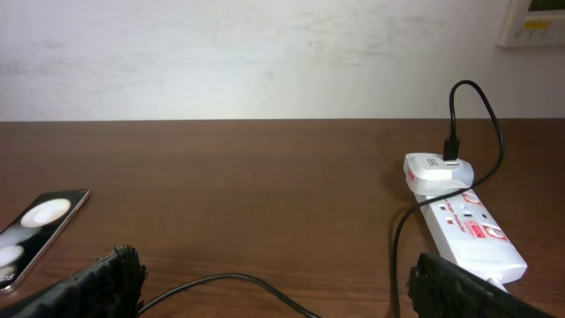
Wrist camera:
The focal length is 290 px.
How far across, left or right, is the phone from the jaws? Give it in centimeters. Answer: For the phone: 30.9cm left.
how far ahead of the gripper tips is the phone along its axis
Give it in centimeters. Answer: Approx. 20.3cm.
